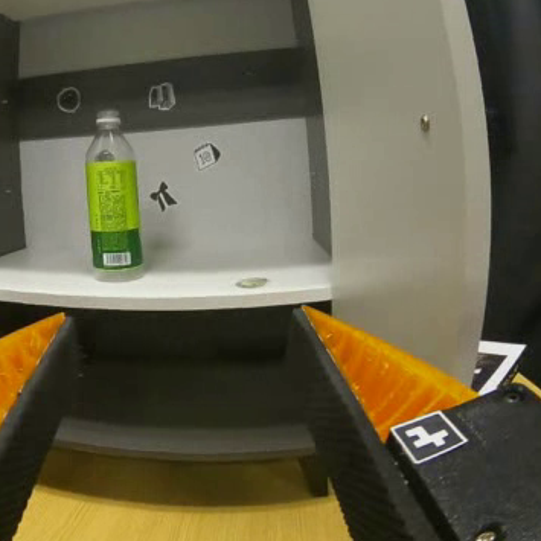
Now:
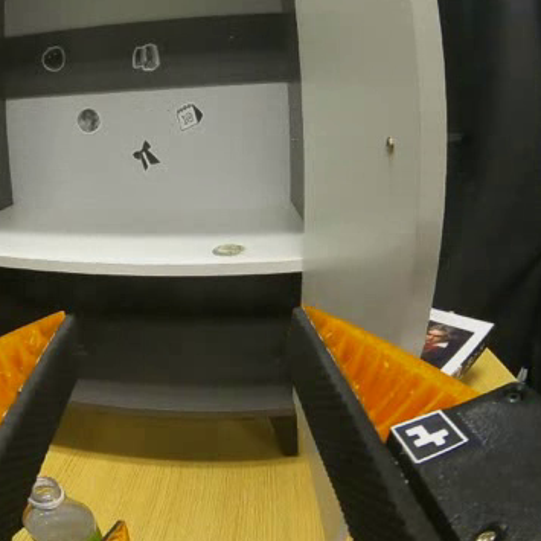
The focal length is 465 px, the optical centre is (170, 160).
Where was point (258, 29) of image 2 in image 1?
[274, 65]
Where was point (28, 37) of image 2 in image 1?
[42, 78]
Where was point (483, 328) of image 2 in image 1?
[516, 351]
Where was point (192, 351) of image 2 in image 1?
[215, 393]
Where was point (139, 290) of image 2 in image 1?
[158, 334]
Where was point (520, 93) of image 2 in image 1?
[535, 119]
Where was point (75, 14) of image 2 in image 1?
[90, 53]
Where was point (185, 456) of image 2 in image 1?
[207, 501]
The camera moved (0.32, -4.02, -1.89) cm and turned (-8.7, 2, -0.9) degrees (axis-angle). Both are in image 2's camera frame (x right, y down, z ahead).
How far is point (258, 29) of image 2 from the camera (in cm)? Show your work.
In image 1: (274, 65)
Lens distortion: too large to triangulate
Estimated depth: about 68.5 cm
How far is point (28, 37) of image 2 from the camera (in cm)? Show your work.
In image 1: (42, 78)
Lens distortion: too large to triangulate
Estimated depth: about 76.1 cm
